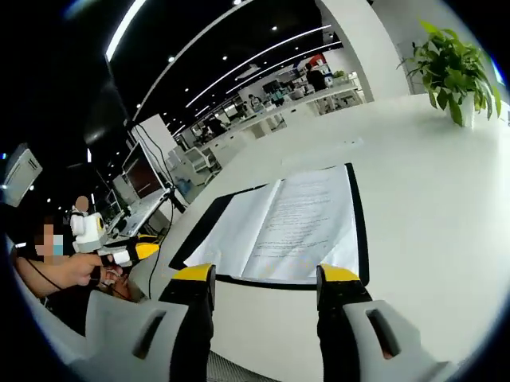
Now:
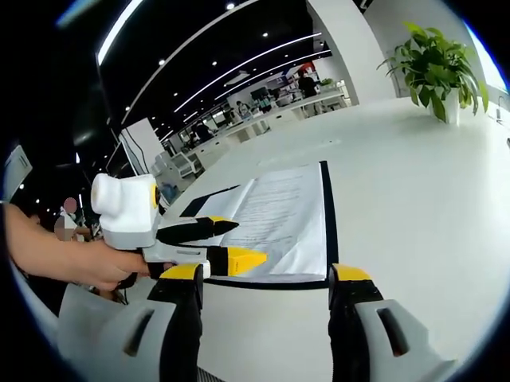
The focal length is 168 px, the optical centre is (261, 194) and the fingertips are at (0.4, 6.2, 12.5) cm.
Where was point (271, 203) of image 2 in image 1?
[302, 206]
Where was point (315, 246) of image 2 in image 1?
[349, 250]
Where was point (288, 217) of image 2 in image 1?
[321, 221]
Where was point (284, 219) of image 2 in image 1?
[318, 223]
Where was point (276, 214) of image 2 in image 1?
[309, 218]
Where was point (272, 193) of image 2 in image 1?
[301, 196]
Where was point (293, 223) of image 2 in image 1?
[327, 227]
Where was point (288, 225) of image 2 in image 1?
[322, 229]
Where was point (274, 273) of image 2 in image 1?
[313, 276]
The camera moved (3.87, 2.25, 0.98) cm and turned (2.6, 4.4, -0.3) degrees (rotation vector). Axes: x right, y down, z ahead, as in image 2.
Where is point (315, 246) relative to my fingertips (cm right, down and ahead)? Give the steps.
Match in image 1: (349, 250)
Lens distortion: too large to triangulate
Depth by eye ≈ 19.7 cm
Right of the camera ≈ 6.7 cm
Down from the camera ≈ 6.5 cm
Offset = (right, down, depth) - fingertips = (6.7, 6.5, 19.7) - (0.4, 6.2, 12.5) = (6.3, 0.3, 7.2) cm
Is that point where the fingertips would close? no
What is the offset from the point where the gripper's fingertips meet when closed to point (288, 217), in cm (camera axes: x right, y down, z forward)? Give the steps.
Match in image 1: (321, 221)
Lens distortion: too large to triangulate
Depth by eye ≈ 27.5 cm
Right of the camera ≈ 4.3 cm
Down from the camera ≈ 3.9 cm
Offset = (right, down, depth) - fingertips = (4.3, 3.9, 27.5) - (0.4, 6.2, 12.5) = (3.9, -2.3, 15.0) cm
Is that point where the fingertips would close? no
